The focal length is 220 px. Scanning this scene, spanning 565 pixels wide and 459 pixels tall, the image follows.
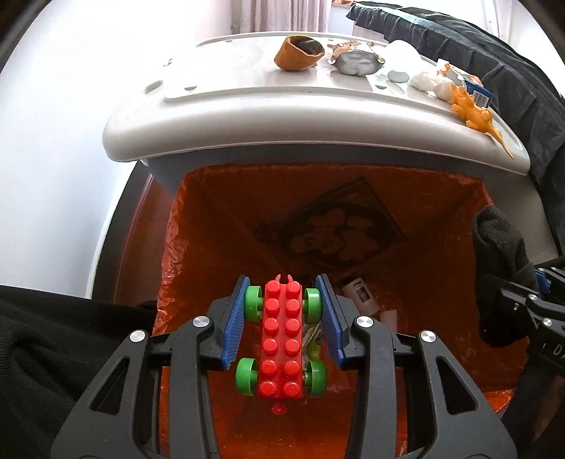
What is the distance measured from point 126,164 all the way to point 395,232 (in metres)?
0.660

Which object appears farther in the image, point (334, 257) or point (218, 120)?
point (334, 257)

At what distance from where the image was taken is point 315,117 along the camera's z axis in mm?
151

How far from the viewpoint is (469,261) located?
21.3 centimetres

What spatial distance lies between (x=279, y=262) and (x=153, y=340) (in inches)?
10.57

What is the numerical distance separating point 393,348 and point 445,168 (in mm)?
226

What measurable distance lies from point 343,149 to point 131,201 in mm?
590

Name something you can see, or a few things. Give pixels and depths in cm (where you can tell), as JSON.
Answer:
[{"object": "sock", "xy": [498, 254]}, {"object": "orange peel cup", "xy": [298, 53], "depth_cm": 18.0}, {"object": "red toy brick car", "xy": [281, 339], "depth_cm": 9.0}, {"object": "foil wrapper", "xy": [353, 60], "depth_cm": 19.2}, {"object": "orange bag", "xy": [219, 219], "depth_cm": 22.5}]

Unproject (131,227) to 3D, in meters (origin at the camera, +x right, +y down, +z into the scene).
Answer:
(-0.432, -0.009, 0.505)

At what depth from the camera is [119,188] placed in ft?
1.489

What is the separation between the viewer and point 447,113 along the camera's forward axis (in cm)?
18.5

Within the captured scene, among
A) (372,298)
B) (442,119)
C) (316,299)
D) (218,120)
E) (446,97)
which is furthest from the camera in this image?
(372,298)

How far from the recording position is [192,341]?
0.212 feet

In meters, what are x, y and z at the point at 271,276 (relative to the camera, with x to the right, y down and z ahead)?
(-0.021, 0.075, 0.348)

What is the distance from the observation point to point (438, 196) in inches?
8.53

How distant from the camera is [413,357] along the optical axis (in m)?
0.060

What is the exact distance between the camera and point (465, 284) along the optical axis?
0.216 meters

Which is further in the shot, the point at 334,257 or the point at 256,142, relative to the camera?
the point at 334,257
